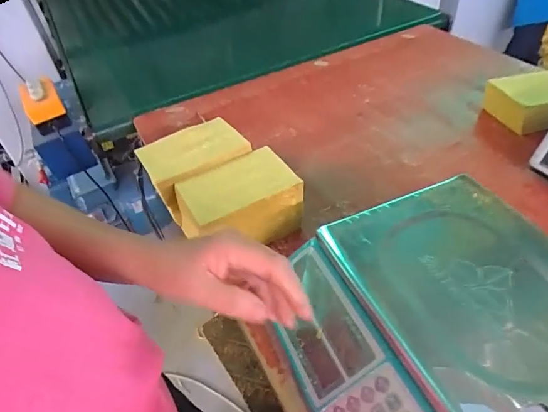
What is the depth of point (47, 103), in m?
0.83
